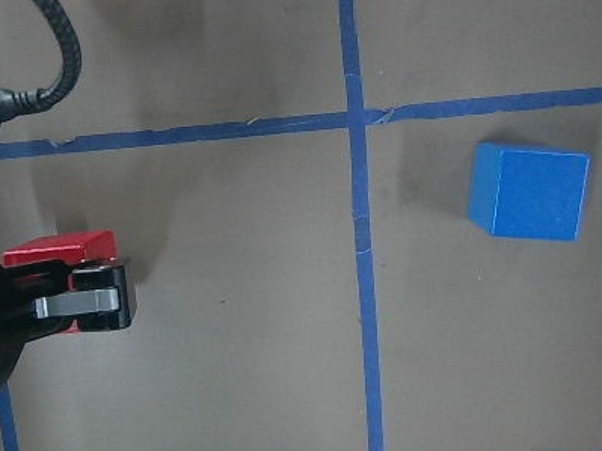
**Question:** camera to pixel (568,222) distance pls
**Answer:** Close to 39.5 cm.

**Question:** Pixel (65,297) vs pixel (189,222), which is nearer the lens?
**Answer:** Pixel (65,297) is the nearer one.

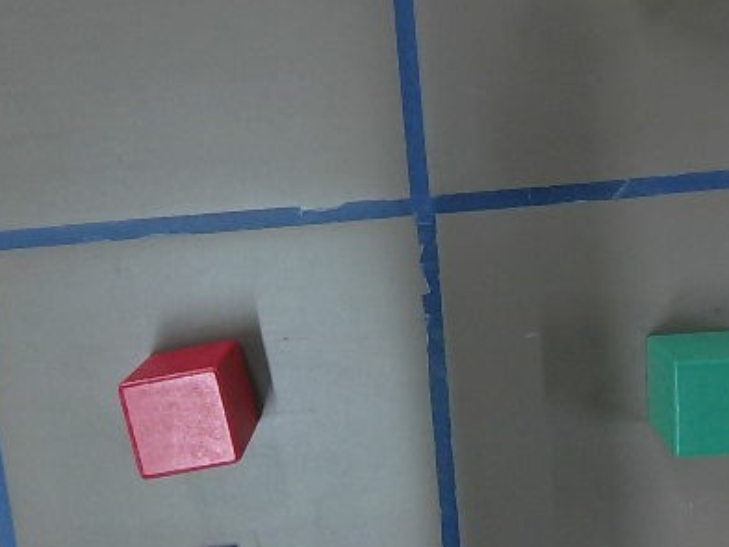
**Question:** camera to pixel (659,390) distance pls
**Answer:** Close to 43.0 cm.

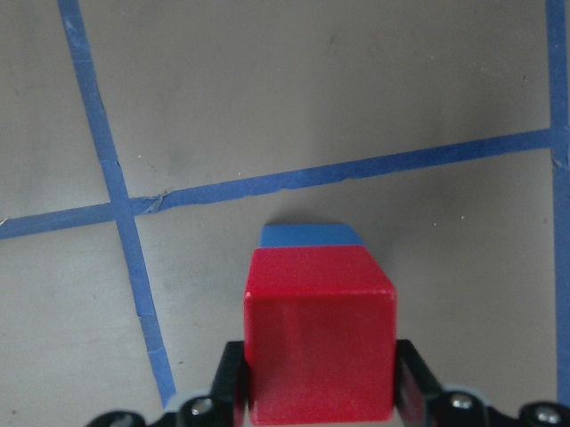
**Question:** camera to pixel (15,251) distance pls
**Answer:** Close to 22.4 cm.

